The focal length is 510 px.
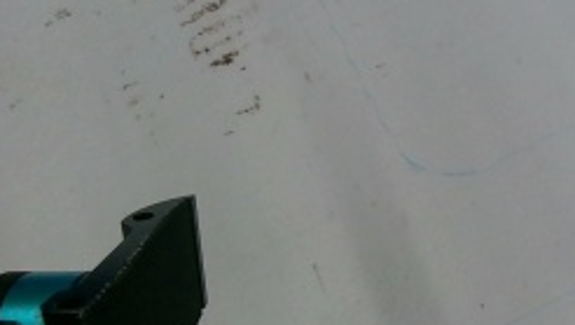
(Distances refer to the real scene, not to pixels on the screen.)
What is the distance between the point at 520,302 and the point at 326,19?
18.1 cm

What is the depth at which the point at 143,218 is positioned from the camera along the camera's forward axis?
0.092 meters

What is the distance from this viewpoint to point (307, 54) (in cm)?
28.2

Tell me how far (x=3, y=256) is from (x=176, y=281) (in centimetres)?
22.3

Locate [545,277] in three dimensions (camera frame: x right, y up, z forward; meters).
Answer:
(0.123, -0.054, 0.225)

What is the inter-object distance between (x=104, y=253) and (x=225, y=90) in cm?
10.5

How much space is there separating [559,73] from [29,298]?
0.864 ft

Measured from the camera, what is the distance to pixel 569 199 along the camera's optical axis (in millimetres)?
234

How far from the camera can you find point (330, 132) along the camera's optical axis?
26.5cm

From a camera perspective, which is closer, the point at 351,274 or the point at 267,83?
the point at 351,274

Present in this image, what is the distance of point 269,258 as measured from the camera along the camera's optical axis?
0.250 metres

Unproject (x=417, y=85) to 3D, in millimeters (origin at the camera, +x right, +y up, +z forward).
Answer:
(69, 41, 266)

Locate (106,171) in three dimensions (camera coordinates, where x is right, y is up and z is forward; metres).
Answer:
(-0.094, -0.005, 0.279)

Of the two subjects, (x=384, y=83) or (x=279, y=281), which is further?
(x=384, y=83)

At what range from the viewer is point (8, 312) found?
0.243 ft

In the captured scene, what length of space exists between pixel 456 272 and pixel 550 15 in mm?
152

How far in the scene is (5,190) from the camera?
0.285 m

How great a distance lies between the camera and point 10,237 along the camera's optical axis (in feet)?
0.904

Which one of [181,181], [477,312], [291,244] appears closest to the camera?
[477,312]

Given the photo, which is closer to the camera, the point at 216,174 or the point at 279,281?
the point at 279,281

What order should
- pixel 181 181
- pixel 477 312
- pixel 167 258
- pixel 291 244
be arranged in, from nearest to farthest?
pixel 167 258 < pixel 477 312 < pixel 291 244 < pixel 181 181

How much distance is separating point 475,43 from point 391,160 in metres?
0.081

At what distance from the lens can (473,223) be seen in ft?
0.783
